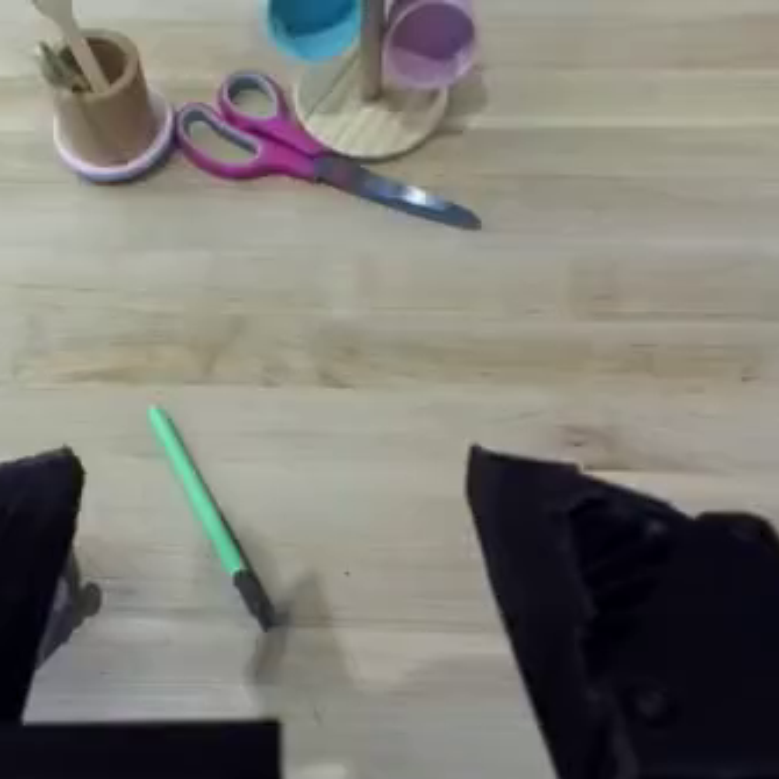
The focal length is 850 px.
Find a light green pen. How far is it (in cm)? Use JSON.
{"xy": [208, 515], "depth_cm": 46.8}
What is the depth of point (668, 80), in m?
0.546
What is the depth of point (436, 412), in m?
0.486
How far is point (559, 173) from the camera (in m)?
0.530
